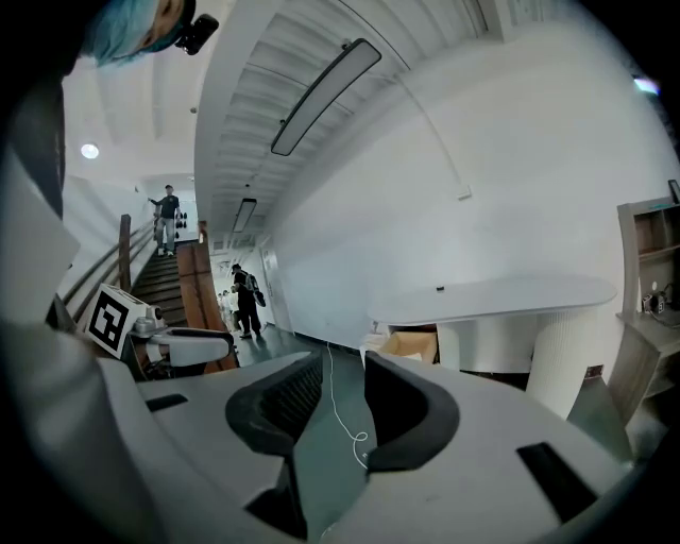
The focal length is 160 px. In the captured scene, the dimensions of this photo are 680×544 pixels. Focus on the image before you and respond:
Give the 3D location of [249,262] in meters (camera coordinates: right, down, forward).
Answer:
(-2.677, -0.280, 4.234)

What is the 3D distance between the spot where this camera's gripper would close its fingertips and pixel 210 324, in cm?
82.7

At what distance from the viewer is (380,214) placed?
4.198 ft

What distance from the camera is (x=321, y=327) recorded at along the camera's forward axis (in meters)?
2.160

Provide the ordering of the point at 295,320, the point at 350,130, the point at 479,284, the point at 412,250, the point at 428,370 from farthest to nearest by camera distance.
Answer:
the point at 295,320
the point at 350,130
the point at 412,250
the point at 479,284
the point at 428,370

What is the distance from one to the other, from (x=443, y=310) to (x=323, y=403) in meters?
1.203

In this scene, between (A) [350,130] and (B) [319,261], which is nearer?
(A) [350,130]

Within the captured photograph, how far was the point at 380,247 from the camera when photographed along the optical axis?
1330 mm

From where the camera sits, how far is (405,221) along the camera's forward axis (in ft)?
3.741

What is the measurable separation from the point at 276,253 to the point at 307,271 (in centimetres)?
102.8

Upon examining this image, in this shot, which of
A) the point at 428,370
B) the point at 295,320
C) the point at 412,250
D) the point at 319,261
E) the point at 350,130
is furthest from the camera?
the point at 295,320

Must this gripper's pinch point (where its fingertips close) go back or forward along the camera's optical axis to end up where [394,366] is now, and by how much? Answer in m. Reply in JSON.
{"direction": "back", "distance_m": 0.021}

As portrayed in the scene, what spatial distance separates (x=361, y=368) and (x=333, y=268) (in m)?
1.120

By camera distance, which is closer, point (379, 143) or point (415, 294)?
point (415, 294)

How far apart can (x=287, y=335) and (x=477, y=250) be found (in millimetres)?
3102

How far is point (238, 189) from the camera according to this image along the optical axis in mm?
1965

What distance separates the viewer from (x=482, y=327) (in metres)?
0.818

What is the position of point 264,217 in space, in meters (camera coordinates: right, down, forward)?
(-1.622, -1.158, 3.043)

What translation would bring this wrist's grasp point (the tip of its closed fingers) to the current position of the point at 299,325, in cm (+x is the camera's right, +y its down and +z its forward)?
(-72.6, 86.0, 251.1)

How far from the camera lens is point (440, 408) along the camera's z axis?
1.76 inches

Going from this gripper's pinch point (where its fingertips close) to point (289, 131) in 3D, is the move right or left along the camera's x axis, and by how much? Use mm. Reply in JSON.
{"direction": "left", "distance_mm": 423}

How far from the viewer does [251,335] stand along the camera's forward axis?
311.0cm

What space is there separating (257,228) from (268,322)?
90.78 inches

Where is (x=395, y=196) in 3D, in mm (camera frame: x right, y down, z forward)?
(428, -608, 1158)

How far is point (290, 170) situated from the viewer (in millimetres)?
1988

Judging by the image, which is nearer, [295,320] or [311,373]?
[311,373]

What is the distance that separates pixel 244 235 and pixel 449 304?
12.961 feet
